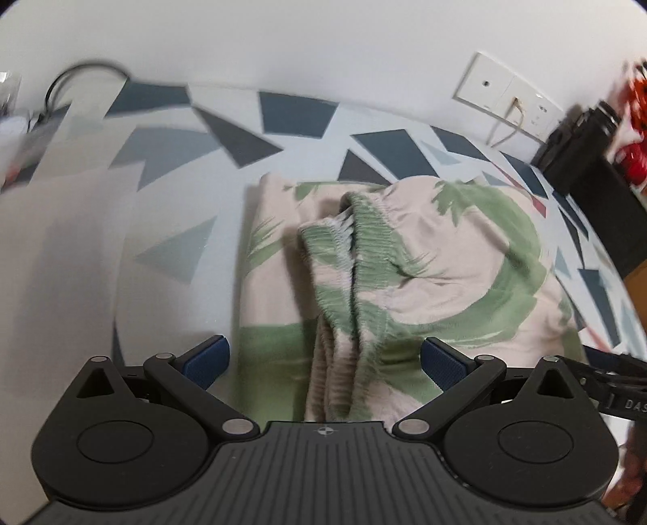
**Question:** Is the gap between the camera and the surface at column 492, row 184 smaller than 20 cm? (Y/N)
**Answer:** N

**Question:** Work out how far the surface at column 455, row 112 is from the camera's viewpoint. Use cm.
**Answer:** 41.8 cm

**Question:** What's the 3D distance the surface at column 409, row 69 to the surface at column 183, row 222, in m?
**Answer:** 0.369 m

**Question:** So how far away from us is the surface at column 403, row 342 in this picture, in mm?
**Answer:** 143 mm

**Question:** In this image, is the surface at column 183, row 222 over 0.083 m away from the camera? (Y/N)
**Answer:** Y

